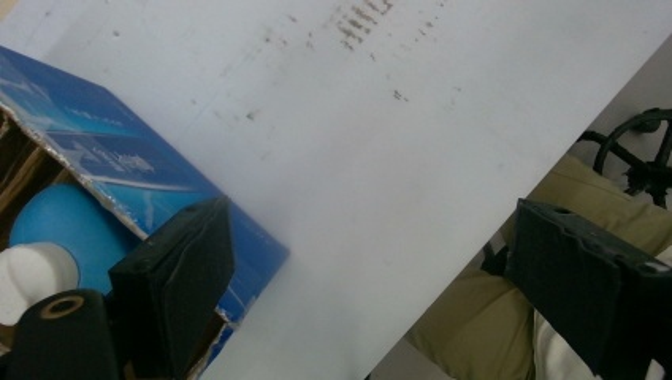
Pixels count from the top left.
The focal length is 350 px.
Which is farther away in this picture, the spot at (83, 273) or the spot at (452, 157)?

Probably the spot at (452, 157).

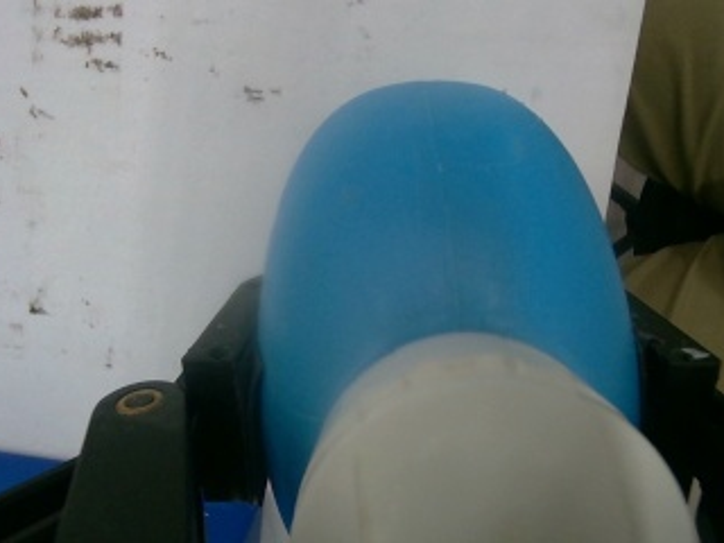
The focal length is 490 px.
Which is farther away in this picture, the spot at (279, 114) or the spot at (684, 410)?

Probably the spot at (279, 114).

